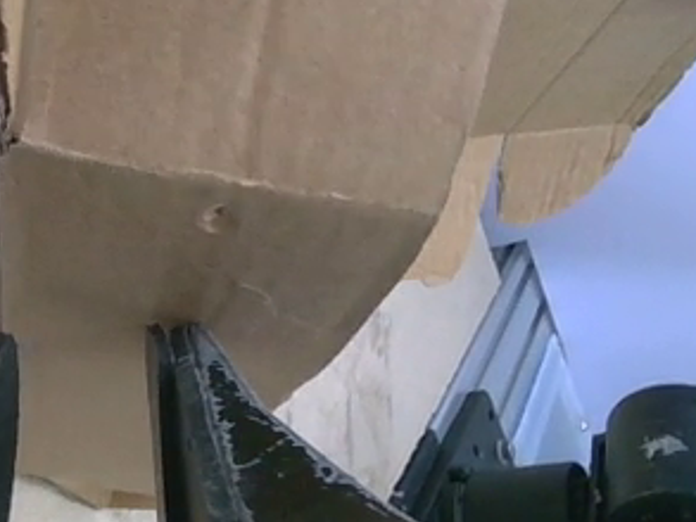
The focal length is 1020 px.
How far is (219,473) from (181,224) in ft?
0.133

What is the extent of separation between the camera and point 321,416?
1.468ft

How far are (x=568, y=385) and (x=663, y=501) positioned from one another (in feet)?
1.157

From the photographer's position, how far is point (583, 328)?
0.794 metres

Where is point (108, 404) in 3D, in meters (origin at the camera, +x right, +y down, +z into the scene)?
(-0.043, 0.026, 0.181)

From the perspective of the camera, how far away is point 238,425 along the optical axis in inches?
4.25

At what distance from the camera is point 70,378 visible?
0.560ft

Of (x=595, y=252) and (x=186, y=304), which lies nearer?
(x=186, y=304)

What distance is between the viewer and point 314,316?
5.84 inches

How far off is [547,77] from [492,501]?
258 mm

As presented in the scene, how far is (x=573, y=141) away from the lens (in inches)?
12.96

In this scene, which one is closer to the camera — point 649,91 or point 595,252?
point 649,91

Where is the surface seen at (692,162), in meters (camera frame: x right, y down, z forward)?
(0.222, -0.067, 0.724)

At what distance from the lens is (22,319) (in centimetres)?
15.1

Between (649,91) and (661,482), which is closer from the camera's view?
(649,91)

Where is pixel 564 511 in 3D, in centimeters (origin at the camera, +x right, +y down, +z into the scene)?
(9.0, 10.7, 47.7)

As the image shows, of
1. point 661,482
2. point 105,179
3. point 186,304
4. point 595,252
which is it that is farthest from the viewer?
point 595,252

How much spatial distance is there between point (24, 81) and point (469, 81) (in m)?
0.053

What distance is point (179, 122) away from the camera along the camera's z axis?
0.386 feet

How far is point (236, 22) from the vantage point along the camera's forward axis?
0.392ft

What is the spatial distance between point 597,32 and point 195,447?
206mm

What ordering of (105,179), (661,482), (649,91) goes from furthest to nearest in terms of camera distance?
1. (661,482)
2. (649,91)
3. (105,179)

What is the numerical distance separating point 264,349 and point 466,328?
49.3cm
